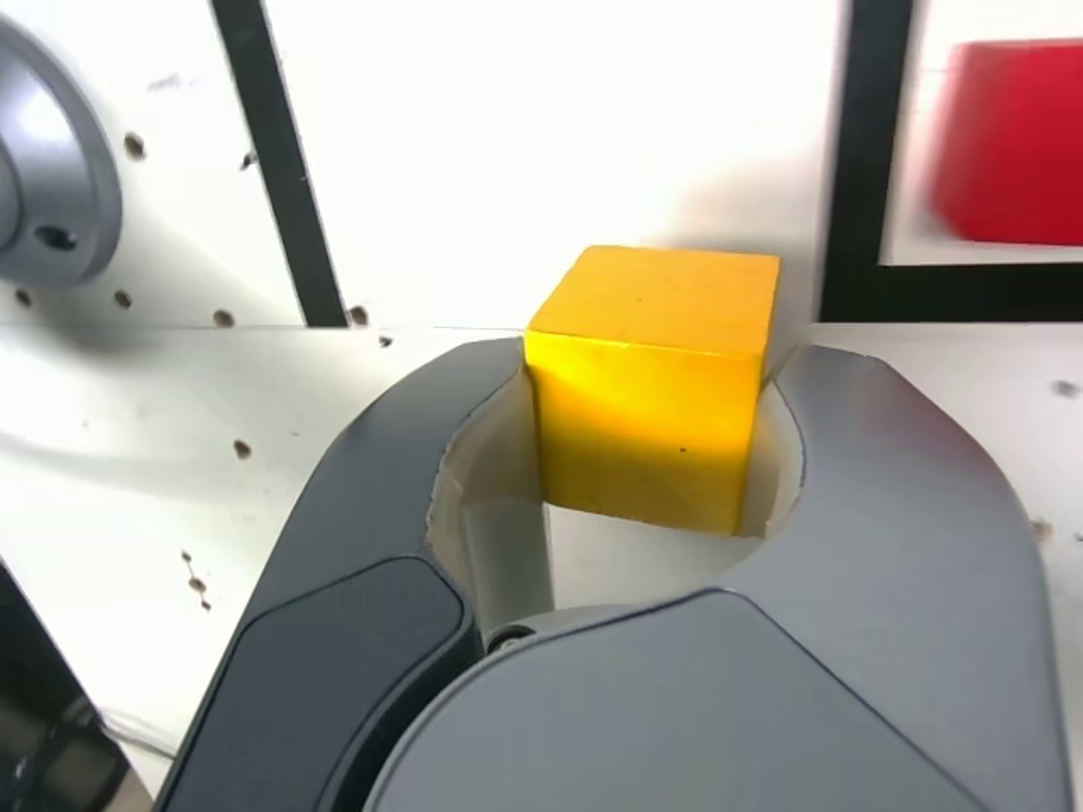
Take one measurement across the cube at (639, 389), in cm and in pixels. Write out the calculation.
Real size: about 5.5 cm
Edges: (621, 517), (659, 249)
Apparent size = sqrt((659 - 621)^2 + (517 - 249)^2) = 271 px
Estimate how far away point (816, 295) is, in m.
0.205
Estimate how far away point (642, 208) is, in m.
0.207
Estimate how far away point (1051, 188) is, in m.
0.171
